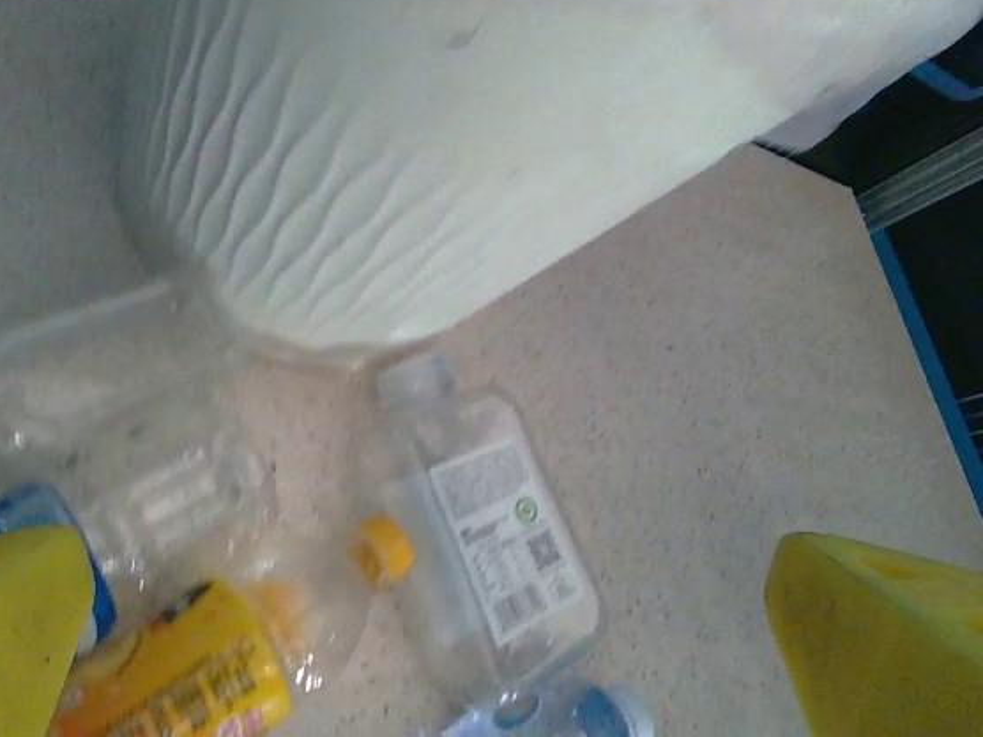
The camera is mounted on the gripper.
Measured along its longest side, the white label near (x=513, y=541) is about 8.4 centimetres.
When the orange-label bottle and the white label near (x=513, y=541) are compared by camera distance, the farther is the white label.
